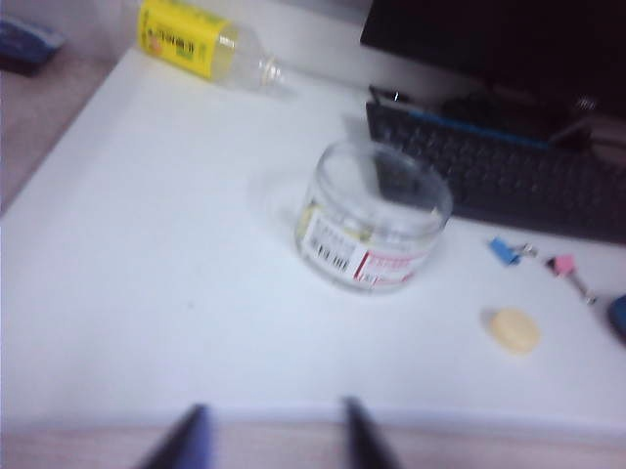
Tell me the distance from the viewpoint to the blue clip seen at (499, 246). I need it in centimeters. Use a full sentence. The range from the camera to the blue clip seen at (499, 246) is 39.2 centimeters.
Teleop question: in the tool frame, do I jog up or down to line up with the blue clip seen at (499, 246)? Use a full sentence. To aim directly at the blue clip seen at (499, 246), the end effector must shift, in its own frame, down.
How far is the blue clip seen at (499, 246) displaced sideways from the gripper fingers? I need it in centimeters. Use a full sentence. The left-right offset of the blue clip seen at (499, 246) with respect to the end effector is 16.3 centimeters to the right.
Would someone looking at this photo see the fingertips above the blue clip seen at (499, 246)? No.
